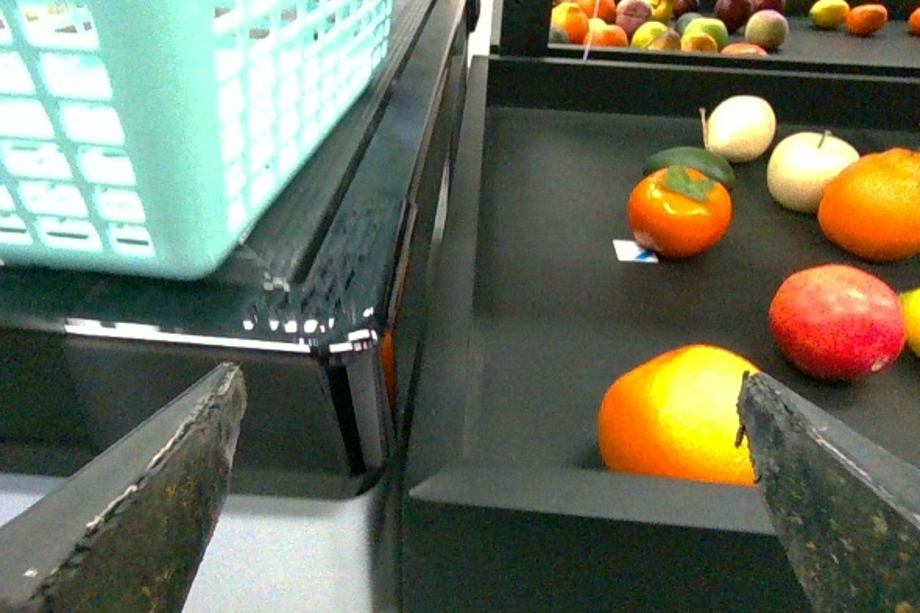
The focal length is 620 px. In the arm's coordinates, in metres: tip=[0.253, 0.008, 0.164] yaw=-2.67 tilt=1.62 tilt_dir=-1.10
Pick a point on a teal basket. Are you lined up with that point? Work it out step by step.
Teal basket: pixel (170, 66)
Where the gripper would land if lowered vertically: (474, 553)
Gap right in the picture: about -0.075 m
Gap up in the picture: about 0.079 m
Picture right, in the arm's axes = (cos(yaw), sin(yaw)) = (cos(-2.67), sin(-2.67)) = (-0.891, -0.454)
Picture up, in the arm's axes = (-sin(yaw), cos(yaw)) = (0.454, -0.891)
Move = gap right * picture right + gap up * picture up = -0.075 * (-0.891, -0.454) + 0.079 * (0.454, -0.891) = (0.103, -0.036) m
New position = tip + move = (0.253, 0.008) + (0.103, -0.036) = (0.356, -0.028) m
Length of the move = sqrt(0.103^2 + (-0.036)^2) = 0.109 m
Lined up (within 0.02 m)? 0.109 >= 0.02, so no
